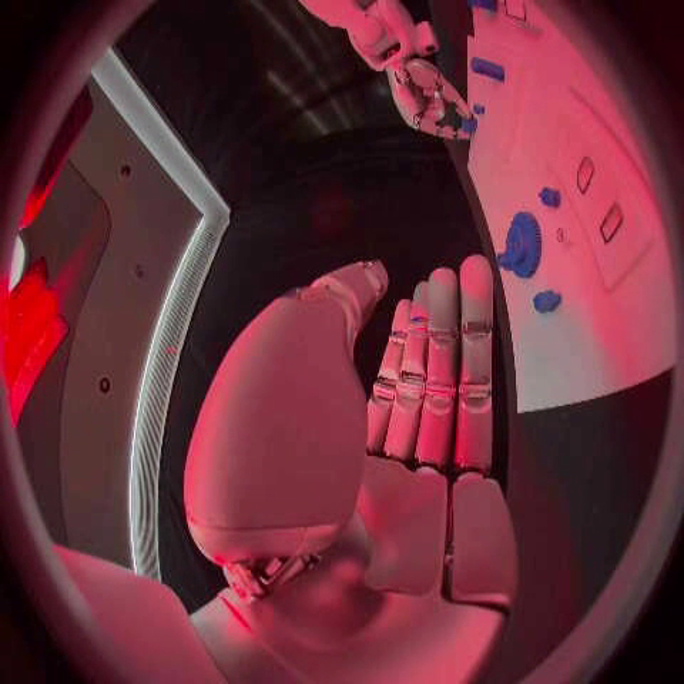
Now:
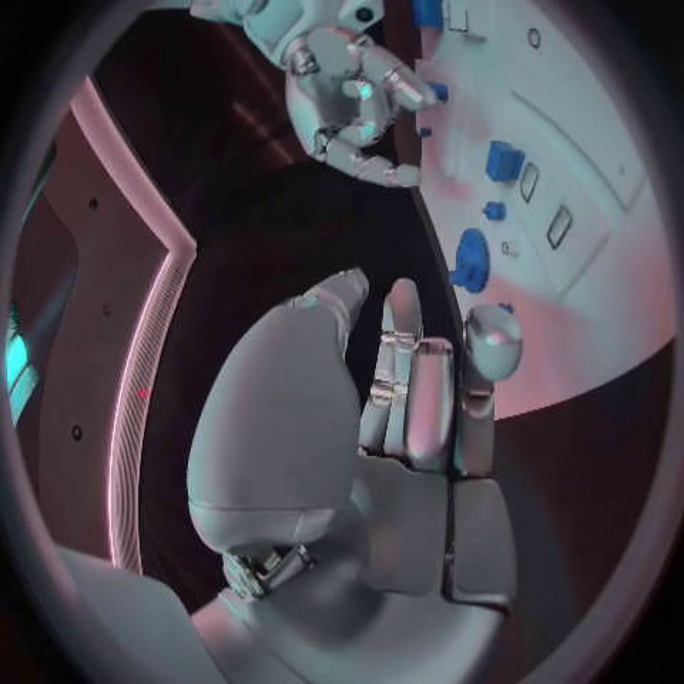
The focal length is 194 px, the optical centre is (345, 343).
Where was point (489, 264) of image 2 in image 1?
[541, 250]
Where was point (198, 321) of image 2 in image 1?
[231, 284]
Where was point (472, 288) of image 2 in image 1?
[521, 273]
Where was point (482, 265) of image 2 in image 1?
[533, 250]
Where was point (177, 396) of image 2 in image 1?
[206, 356]
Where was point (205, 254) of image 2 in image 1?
[239, 220]
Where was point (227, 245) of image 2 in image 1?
[261, 212]
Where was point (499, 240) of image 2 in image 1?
[553, 226]
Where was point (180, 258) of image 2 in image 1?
[214, 222]
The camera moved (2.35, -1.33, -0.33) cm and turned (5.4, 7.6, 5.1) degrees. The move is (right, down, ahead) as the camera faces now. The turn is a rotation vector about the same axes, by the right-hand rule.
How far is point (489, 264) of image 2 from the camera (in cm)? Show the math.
Match in image 1: (541, 250)
Lens distortion: too large to triangulate
Depth ~ 16.9 cm
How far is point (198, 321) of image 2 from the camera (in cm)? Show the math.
Match in image 1: (231, 284)
Lens distortion: too large to triangulate
Depth ~ 81.8 cm
